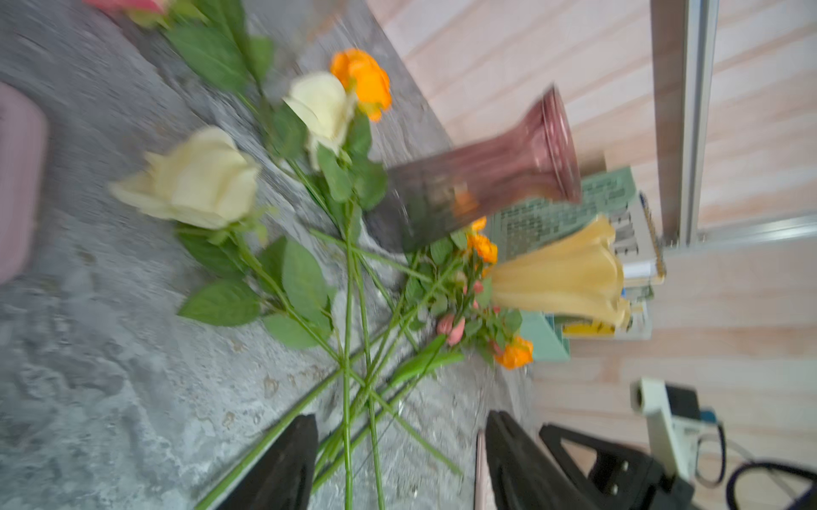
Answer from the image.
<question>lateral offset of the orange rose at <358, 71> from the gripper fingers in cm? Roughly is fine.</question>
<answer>left by 5 centimetres</answer>
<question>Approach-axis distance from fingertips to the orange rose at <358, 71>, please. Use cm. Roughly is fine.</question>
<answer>30 centimetres</answer>
